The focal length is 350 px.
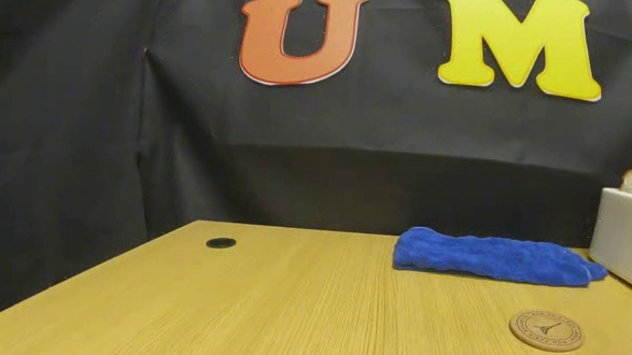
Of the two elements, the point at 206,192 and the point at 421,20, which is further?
the point at 206,192

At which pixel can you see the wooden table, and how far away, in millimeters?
[166,327], 294 millimeters

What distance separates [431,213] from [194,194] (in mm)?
557

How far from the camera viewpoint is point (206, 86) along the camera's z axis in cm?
78.4

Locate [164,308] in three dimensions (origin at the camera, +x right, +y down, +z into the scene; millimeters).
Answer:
(-177, 160, 338)

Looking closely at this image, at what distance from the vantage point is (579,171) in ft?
1.73

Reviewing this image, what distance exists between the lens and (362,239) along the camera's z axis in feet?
2.12

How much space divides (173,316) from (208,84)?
63.9 centimetres

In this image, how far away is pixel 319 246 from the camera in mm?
597

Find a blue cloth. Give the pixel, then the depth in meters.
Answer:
[495,258], 0.459 meters

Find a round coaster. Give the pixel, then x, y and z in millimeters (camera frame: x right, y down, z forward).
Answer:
[545, 329], at (242, 171, 268)

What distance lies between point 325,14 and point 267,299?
0.69 m

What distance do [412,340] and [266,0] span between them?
0.87 m

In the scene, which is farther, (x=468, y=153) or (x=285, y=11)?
(x=285, y=11)

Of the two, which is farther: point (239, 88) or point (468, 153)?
point (239, 88)

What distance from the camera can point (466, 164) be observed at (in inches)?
23.78

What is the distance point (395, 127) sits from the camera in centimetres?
65.3

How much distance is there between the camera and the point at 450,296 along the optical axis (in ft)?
1.25

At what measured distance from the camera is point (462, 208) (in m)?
0.62

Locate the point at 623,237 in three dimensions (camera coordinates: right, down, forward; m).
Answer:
(0.491, 0.079, 0.379)
